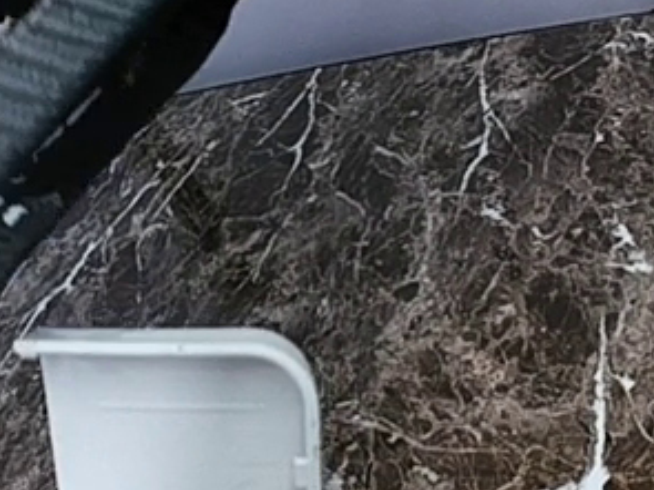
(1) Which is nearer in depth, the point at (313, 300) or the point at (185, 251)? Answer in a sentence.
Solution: The nearer to the camera, of the point at (313, 300) and the point at (185, 251), is the point at (313, 300).
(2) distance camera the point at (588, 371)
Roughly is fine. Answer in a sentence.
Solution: From where the picture was taken, the point at (588, 371) is about 373 millimetres away.
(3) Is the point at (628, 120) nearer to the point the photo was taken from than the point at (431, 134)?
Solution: Yes
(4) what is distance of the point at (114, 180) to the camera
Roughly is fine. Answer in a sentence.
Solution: From the viewpoint of this photo, the point at (114, 180) is 732 millimetres away.
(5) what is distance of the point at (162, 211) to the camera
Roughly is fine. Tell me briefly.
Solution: The depth of the point at (162, 211) is 650 millimetres.
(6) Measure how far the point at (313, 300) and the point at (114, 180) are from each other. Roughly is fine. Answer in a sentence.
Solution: Measured in 3D, the distance from the point at (313, 300) to the point at (114, 180) is 326 millimetres.
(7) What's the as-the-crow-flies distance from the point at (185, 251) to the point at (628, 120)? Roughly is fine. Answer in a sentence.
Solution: A string stretched from the point at (185, 251) to the point at (628, 120) would measure 347 millimetres.
